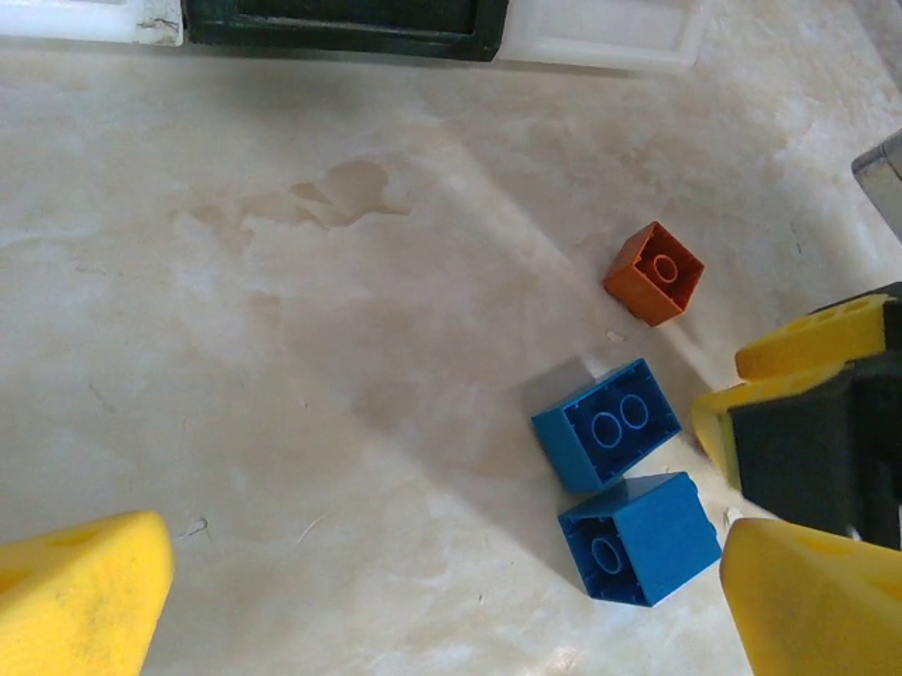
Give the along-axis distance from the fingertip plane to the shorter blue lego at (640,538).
6.5 cm
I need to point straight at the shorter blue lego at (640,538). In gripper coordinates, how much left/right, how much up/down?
6.4 cm right and 6.5 cm down
